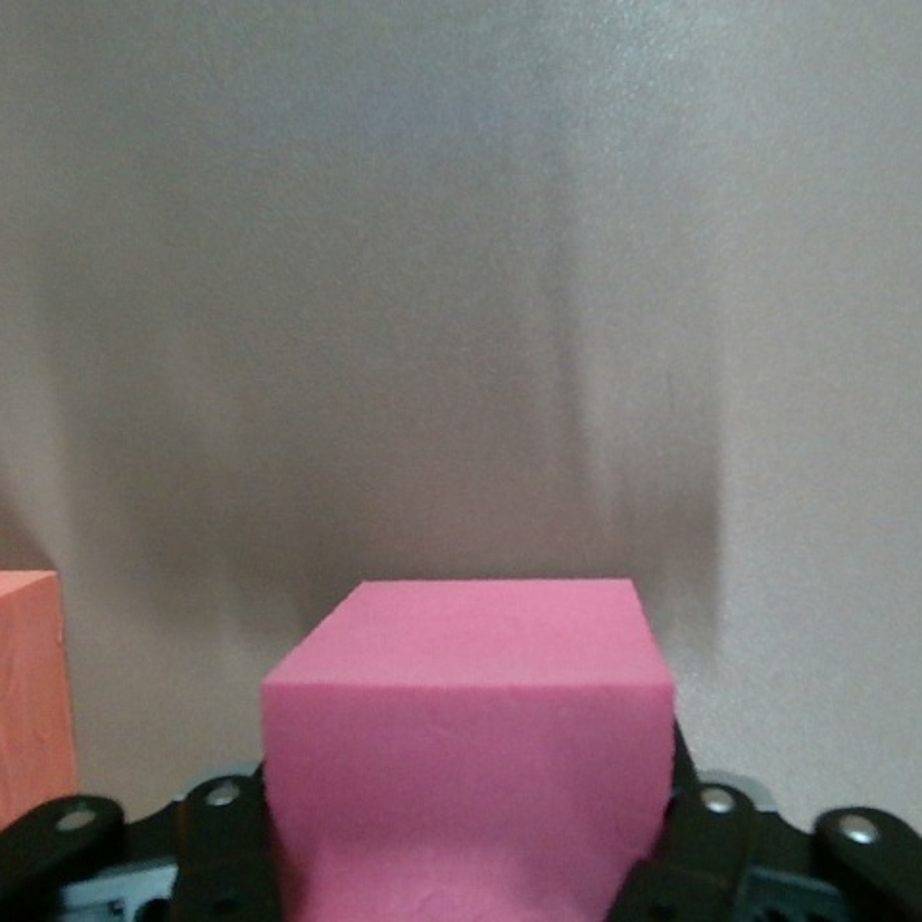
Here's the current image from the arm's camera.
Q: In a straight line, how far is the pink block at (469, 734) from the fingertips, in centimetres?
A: 6.0cm.
